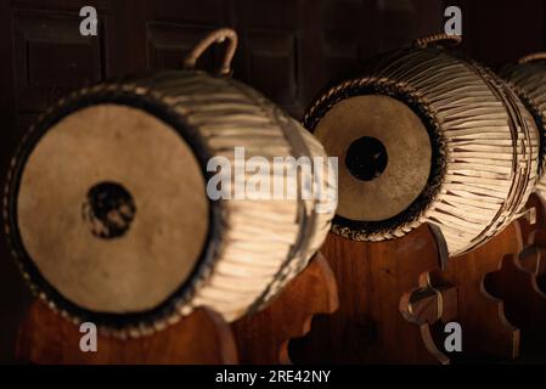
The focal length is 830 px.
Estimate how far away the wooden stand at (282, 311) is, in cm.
181.4
